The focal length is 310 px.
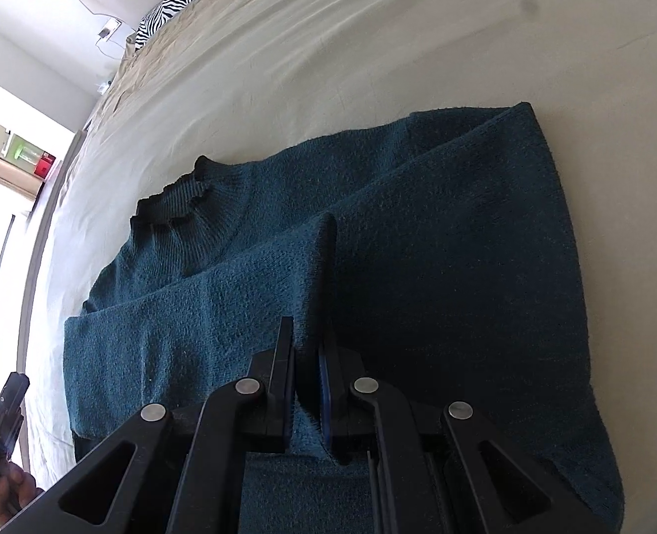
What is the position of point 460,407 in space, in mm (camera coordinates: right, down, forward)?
(33, 35, 66)

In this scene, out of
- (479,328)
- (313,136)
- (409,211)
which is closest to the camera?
(479,328)

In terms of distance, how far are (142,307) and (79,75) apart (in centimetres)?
219.8

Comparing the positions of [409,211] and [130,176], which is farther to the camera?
[130,176]

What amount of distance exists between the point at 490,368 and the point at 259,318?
4.27 inches

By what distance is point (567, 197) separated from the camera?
107 mm

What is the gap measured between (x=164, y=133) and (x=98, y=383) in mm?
292

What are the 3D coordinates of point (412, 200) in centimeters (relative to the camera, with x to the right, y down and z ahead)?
(3.9, -3.0, 13.7)

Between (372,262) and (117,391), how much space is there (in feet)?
0.73

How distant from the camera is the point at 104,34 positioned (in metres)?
1.05

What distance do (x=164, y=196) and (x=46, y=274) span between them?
50.5 centimetres

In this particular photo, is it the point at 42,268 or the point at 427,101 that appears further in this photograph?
the point at 42,268

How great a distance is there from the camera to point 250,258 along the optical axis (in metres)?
0.16

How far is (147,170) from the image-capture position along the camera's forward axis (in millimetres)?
301

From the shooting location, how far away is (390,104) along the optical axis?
16.9cm

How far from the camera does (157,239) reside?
23.3 centimetres

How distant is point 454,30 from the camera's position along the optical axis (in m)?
0.16

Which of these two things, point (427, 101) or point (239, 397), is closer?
point (239, 397)

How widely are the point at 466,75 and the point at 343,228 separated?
12.5 centimetres

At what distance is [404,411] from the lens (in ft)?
0.22

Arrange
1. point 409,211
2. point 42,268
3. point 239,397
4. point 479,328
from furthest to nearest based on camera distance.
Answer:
point 42,268
point 409,211
point 479,328
point 239,397

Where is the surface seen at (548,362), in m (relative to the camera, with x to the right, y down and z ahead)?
(0.084, 0.037, 0.091)

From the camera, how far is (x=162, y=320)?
0.632 feet
